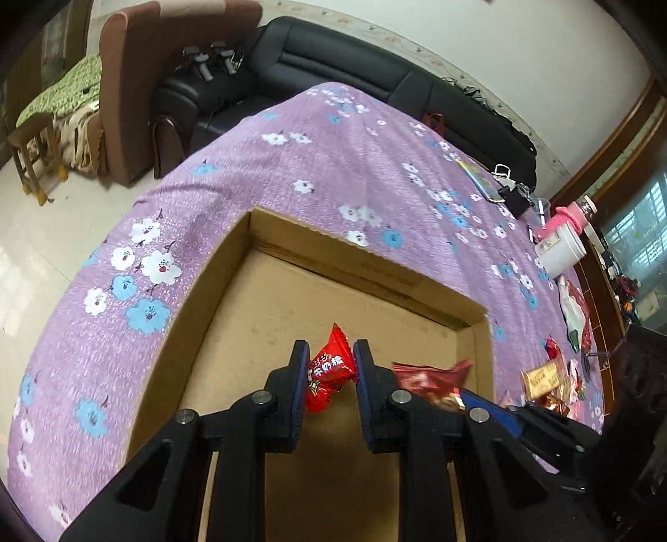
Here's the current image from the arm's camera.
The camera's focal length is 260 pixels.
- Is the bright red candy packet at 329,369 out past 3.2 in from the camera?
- yes
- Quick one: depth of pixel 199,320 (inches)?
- approx. 4.9 in
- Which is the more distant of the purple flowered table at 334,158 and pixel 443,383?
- the purple flowered table at 334,158
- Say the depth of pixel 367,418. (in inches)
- approx. 2.9 in
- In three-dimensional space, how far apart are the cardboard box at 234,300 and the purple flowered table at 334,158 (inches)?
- approx. 7.8 in
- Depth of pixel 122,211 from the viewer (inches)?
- approx. 34.8 in
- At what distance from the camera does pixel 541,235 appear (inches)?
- approx. 17.5 in
